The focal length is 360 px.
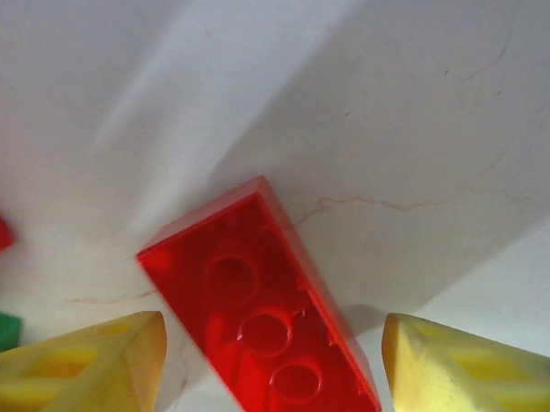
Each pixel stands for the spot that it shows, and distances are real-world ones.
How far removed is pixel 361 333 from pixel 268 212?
0.054m

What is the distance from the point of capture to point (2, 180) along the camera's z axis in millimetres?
98

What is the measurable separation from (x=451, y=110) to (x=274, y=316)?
67 mm

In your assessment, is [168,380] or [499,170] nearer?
[499,170]

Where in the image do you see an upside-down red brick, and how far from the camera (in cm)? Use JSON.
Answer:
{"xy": [263, 320], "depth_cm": 8.8}

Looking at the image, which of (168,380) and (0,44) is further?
(168,380)

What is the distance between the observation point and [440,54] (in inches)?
3.31

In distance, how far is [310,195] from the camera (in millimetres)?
96

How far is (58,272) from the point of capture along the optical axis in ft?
0.347

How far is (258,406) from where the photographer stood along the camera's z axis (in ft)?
0.312

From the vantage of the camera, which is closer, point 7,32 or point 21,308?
point 7,32

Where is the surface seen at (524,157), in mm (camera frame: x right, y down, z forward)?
(63, -12, 91)

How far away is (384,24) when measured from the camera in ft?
0.272

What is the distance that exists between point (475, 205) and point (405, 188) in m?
0.019

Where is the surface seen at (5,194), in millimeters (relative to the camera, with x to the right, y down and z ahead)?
(-76, -3, 99)

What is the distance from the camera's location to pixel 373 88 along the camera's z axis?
0.286ft

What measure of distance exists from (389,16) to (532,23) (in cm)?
3.2

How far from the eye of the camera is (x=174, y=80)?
88 mm
